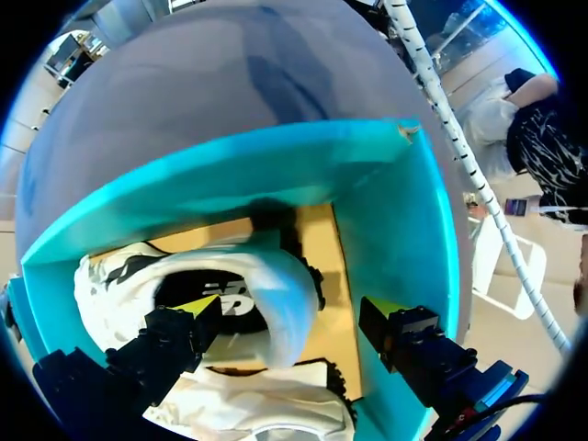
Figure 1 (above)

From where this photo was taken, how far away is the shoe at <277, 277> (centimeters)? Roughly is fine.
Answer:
8 centimeters
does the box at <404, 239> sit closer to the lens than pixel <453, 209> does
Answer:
Yep
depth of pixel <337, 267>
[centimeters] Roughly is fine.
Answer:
19 centimeters
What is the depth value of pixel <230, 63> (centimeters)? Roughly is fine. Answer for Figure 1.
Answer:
20 centimeters
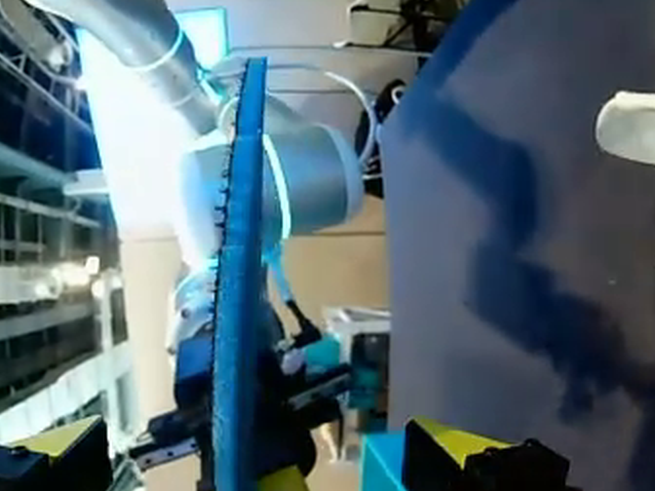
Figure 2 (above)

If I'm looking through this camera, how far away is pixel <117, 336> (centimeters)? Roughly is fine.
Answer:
649 centimeters
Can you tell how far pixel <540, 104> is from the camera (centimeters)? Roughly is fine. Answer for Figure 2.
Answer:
40 centimeters
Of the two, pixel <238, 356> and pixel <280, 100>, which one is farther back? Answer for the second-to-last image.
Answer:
Pixel <280, 100>
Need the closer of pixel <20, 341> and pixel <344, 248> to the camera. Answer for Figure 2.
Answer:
Pixel <344, 248>
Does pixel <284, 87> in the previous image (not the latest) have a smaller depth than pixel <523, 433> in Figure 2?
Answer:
Yep
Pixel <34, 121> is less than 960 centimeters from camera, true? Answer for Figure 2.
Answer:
Yep
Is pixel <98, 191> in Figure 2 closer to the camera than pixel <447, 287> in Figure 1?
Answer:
Nope
